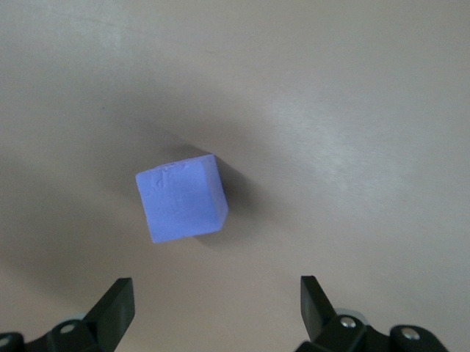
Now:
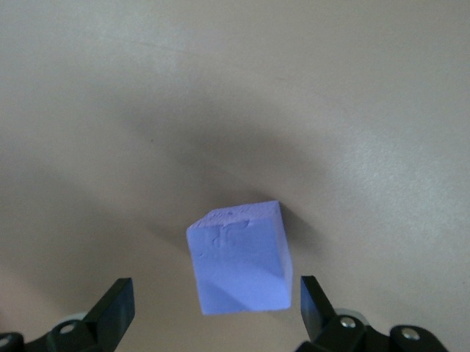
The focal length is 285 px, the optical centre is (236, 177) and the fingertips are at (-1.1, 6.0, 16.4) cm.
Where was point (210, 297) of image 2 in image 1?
[158, 227]
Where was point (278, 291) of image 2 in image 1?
[211, 218]
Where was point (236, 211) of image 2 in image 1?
[178, 162]
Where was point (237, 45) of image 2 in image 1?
[173, 23]
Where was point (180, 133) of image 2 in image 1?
[127, 100]
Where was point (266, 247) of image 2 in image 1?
[199, 184]
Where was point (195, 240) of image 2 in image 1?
[143, 183]
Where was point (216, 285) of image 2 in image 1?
[162, 218]
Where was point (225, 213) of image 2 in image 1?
[169, 164]
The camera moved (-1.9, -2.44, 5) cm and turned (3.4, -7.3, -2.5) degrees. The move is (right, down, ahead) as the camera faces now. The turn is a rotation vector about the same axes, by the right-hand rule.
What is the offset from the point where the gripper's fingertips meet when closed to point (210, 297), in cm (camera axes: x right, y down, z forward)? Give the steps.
In image 1: (158, 227)
Lens distortion: small
Corrected for the turn = (158, 227) rotated by (-3.4, 7.3, 2.5) degrees = (193, 240)
Disparity in y = 240 - 297 = -57 px
Pixels from centre = 240 - 177 = 63 px
Depth = (focal length × move down - pixels from centre × move ahead) / disparity = (285 × (-2.44) - 63 × 5) / (-57) = (-695.4 - 315) / (-57) = -1010.4 / (-57) = 17.7 cm
Right of the camera = (x - centre x) × depth / focal length = (210 - 236) × 17.7 / 285 = -1.6 cm
Down from the camera = (y - centre y) × depth / focal length = (297 - 177) × 17.7 / 285 = 7.5 cm
Offset = (right, down, depth) - fingertips = (-1.6, 7.5, 17.7) - (-1.1, 6.0, 16.4) = (-0.5, 1.5, 1.3) cm
Between the fingers? maybe
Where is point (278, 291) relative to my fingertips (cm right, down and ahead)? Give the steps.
In image 1: (211, 218)
Lens distortion: small
Corrected for the turn = (211, 218) rotated by (-3.4, 7.3, 2.5) degrees = (245, 235)
Disparity in y = 235 - 291 = -56 px
Pixels from centre = 235 - 177 = 58 px
Depth = (focal length × move down - pixels from centre × move ahead) / disparity = (285 × (-2.44) - 58 × 5) / (-56) = (-695.4 - 290) / (-56) = -985.4 / (-56) = 17.6 cm
Right of the camera = (x - centre x) × depth / focal length = (278 - 236) × 17.6 / 285 = 2.6 cm
Down from the camera = (y - centre y) × depth / focal length = (291 - 177) × 17.6 / 285 = 7.0 cm
Offset = (right, down, depth) - fingertips = (2.6, 7.0, 17.6) - (-1.1, 6.0, 16.4) = (3.7, 1.0, 1.2) cm
Between the fingers? maybe
